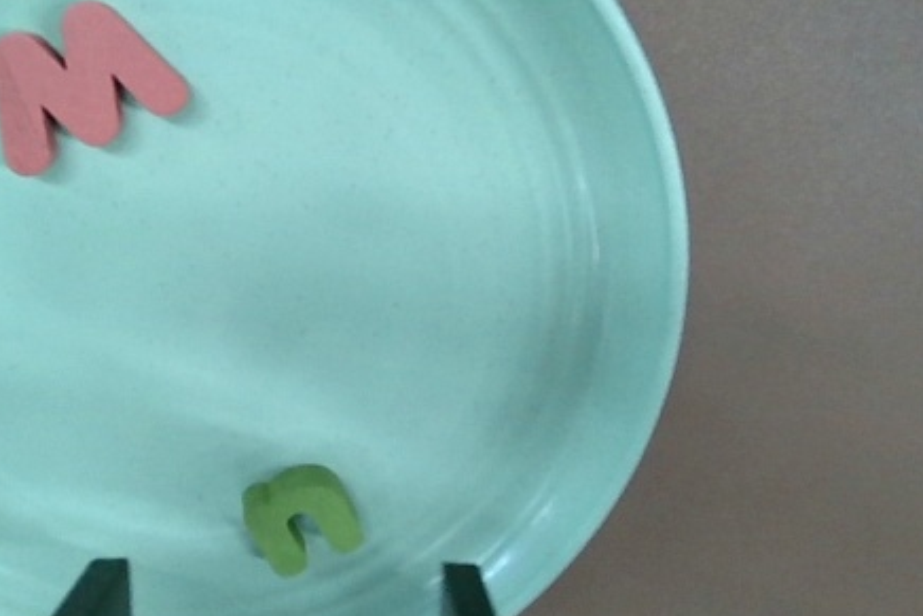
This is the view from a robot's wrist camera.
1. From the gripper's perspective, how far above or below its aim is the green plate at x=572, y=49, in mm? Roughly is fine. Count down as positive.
-108
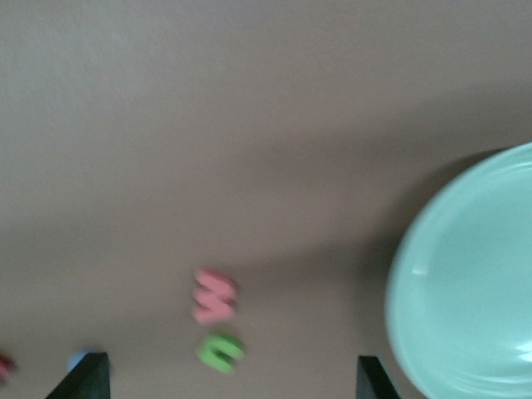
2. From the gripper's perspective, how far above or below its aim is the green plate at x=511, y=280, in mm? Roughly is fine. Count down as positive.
-1
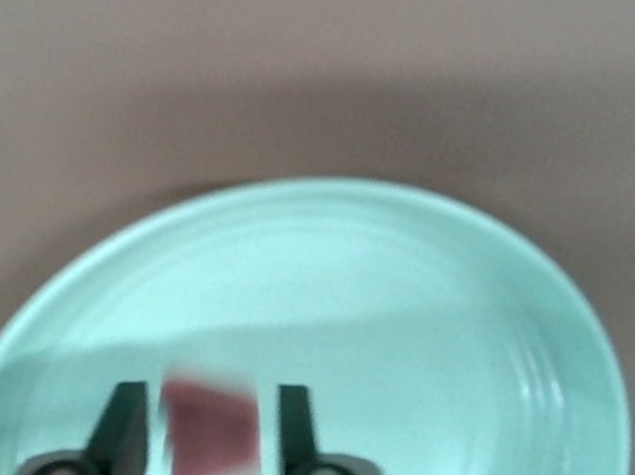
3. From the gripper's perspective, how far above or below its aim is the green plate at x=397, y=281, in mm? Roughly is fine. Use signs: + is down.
-24
